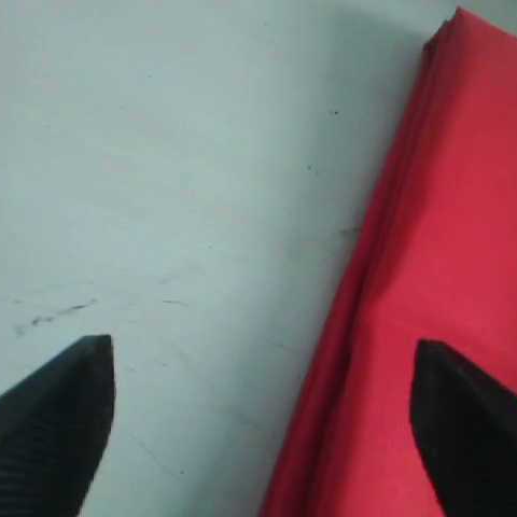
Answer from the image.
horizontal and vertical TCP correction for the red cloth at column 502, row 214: 9 centimetres right / 0 centimetres up
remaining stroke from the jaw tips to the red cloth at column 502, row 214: 10 centimetres
